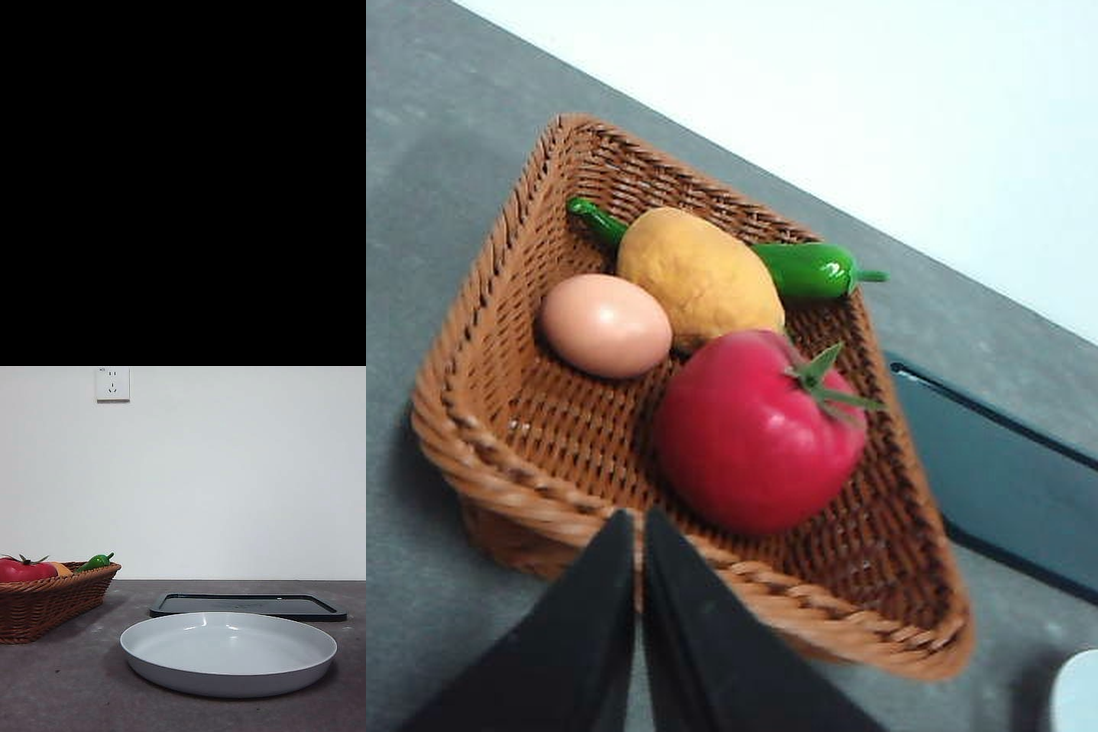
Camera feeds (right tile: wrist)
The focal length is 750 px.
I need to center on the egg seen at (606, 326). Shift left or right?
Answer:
Left.
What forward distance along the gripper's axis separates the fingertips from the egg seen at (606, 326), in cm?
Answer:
About 19.0 cm.
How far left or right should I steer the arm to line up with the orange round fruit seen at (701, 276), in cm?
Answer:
2.8 cm to the right.
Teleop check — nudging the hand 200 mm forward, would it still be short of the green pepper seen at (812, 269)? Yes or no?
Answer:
Yes.
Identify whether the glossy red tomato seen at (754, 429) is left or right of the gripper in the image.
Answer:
Right.
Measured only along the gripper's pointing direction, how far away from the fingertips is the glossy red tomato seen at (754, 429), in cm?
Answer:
About 12.8 cm.
